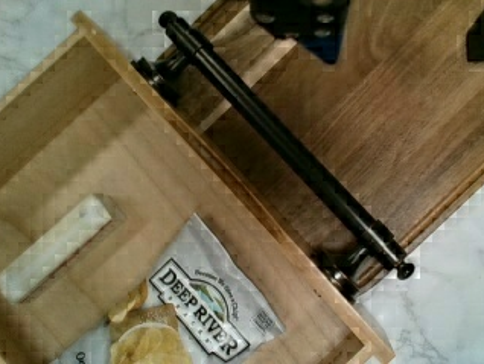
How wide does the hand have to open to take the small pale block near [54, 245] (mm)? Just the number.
31
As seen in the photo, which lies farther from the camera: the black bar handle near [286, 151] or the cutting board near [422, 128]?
cutting board
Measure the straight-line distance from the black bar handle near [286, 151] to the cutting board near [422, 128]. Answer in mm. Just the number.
144
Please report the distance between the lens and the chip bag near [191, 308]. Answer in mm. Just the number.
404
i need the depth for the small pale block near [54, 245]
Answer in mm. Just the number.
410
